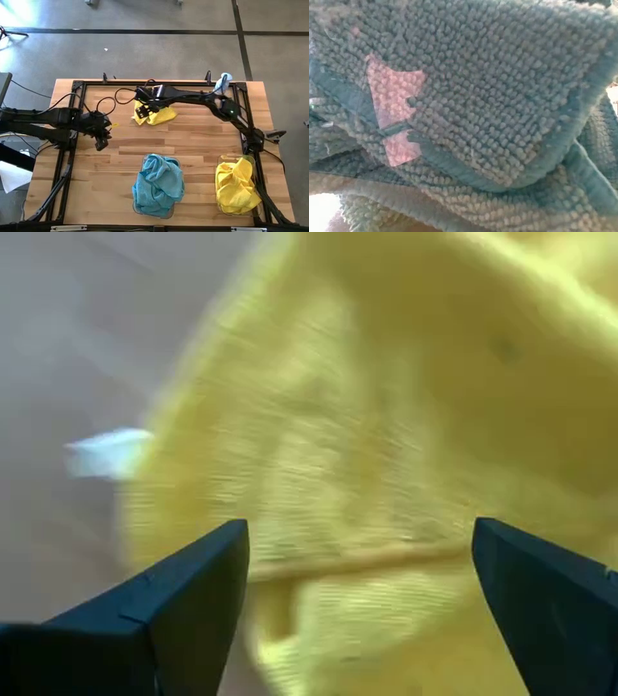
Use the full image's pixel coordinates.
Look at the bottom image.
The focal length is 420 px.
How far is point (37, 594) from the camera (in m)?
0.18
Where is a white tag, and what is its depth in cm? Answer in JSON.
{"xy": [105, 454], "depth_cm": 17.4}
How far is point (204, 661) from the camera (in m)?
0.08
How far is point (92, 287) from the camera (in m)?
0.18
